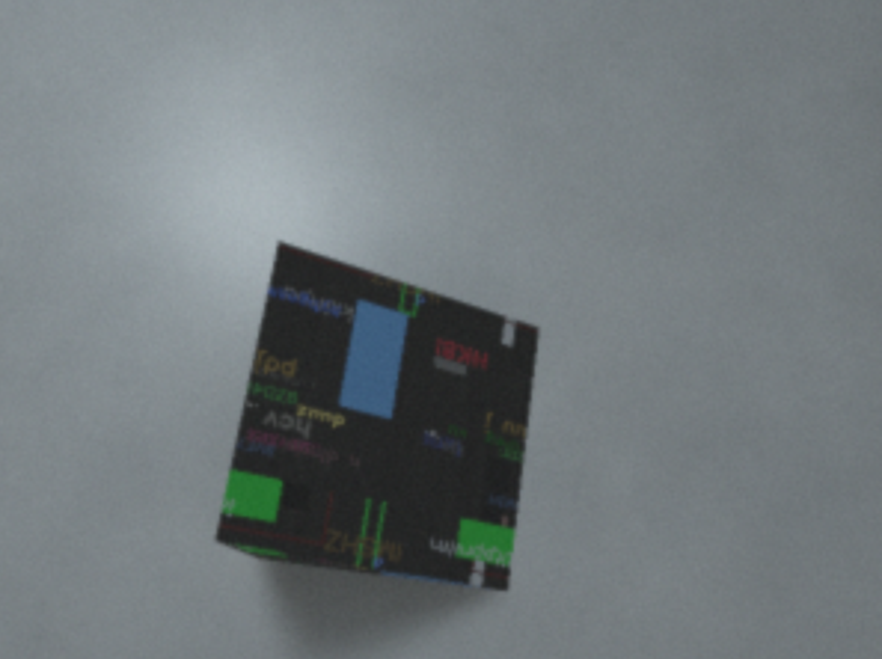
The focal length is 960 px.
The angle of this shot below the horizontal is 71 degrees.
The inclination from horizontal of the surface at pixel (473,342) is 32 degrees.
